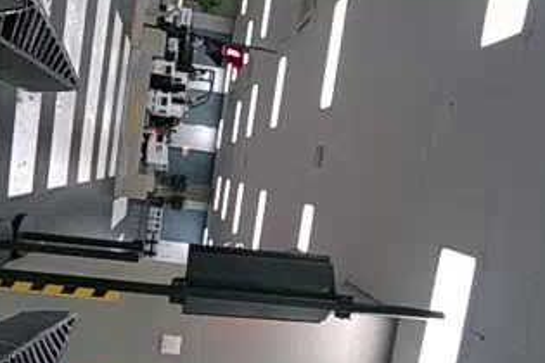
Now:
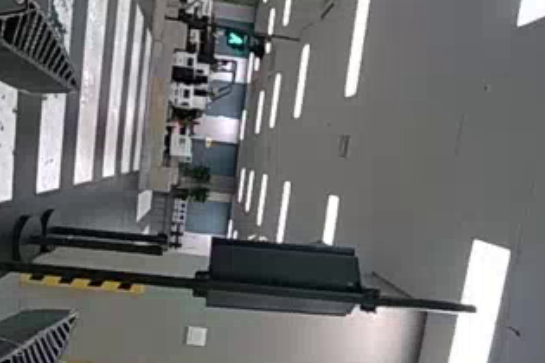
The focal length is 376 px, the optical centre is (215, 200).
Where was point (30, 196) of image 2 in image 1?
[1, 199]
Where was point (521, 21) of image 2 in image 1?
[485, 42]
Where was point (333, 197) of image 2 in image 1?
[308, 206]
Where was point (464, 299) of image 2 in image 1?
[433, 306]
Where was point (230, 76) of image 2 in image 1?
[208, 86]
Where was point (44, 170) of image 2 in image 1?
[16, 173]
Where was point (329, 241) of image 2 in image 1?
[304, 248]
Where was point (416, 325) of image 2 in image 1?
[387, 332]
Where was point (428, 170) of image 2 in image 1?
[399, 181]
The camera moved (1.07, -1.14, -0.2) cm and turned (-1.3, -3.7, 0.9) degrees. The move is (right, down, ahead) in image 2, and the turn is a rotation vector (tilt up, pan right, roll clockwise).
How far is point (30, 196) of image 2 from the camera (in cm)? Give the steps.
In image 1: (1, 199)
Lens distortion: small
With the camera's turn undone = (1, 199) rotated by (1.3, 3.7, -0.9) degrees = (32, 194)
Disparity in x = 32 - 30 = 2 px, too small to triangulate
Depth by eye ~ 232.0 cm
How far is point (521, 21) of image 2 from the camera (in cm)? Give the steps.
In image 1: (485, 42)
Lens distortion: small
With the camera's turn undone = (485, 42) rotated by (1.3, 3.7, -0.9) degrees = (524, 19)
Disparity in x = 524 - 521 = 3 px, too small to triangulate
Depth by eye ~ 198.9 cm
